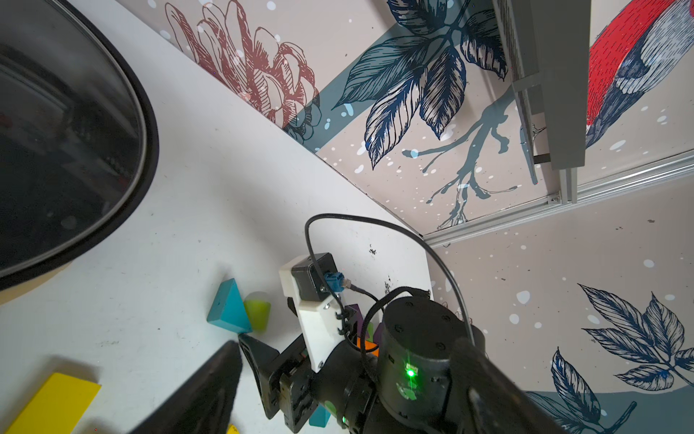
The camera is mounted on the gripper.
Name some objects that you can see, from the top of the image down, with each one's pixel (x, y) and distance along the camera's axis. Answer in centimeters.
1. green block: [227, 311], 24.8 cm
2. green block: [257, 311], 29.0 cm

